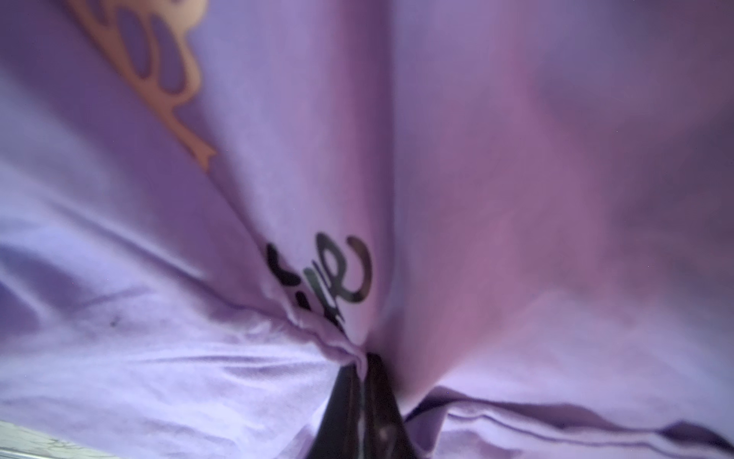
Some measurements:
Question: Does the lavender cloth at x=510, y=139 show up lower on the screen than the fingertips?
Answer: no

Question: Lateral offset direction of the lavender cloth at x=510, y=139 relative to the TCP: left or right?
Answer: right

